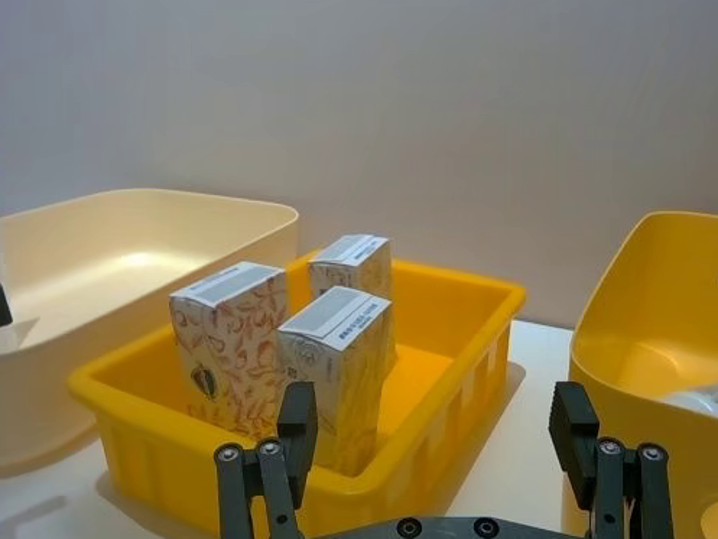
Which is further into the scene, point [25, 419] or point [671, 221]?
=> point [671, 221]
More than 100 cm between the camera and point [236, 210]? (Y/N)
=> N.
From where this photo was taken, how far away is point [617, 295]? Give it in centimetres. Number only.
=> 36.4
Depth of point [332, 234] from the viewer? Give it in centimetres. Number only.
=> 58.1
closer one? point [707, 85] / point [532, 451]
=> point [532, 451]
